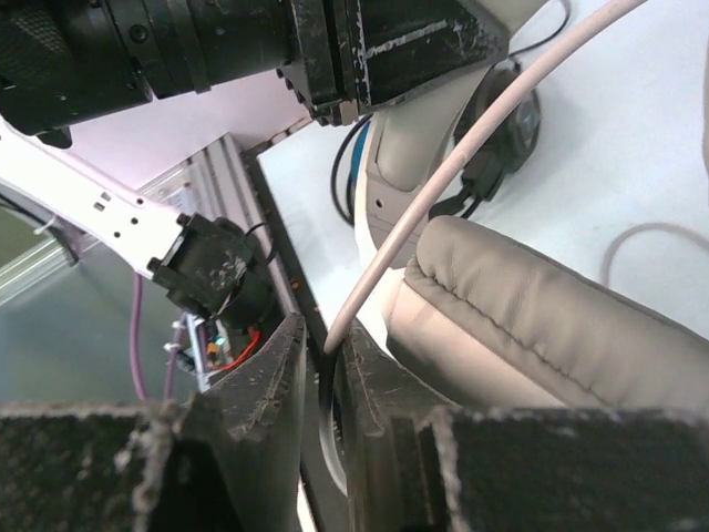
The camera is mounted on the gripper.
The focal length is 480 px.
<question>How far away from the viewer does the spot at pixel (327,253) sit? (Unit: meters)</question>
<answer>About 0.539 m from the camera.</answer>
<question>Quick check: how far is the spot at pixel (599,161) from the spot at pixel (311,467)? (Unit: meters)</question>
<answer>0.399 m or so.</answer>
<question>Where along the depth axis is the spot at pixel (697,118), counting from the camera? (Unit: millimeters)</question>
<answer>Looks like 464 mm.</answer>
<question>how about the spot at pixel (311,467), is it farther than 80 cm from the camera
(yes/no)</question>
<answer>No.</answer>
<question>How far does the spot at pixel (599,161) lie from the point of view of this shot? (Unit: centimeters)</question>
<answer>Roughly 47.8 cm.</answer>
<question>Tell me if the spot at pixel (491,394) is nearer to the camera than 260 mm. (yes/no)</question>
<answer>Yes.</answer>
